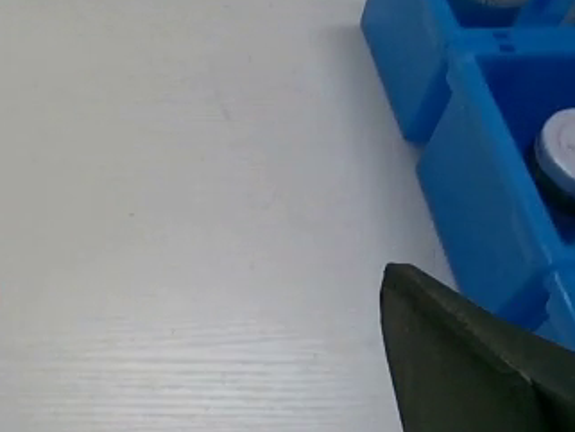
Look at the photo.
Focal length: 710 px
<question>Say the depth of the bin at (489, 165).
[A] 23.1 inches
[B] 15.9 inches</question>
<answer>B</answer>
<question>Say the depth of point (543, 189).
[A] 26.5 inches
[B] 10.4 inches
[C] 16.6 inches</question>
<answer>C</answer>
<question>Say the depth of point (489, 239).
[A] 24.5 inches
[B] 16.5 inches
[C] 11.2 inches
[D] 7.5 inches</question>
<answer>B</answer>
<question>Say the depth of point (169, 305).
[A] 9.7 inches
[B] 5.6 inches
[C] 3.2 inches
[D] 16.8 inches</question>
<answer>D</answer>
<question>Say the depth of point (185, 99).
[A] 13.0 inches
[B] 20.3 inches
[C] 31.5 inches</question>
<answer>B</answer>
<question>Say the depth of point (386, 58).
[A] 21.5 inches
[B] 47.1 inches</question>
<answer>A</answer>
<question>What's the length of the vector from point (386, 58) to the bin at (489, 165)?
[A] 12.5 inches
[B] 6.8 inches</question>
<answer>B</answer>
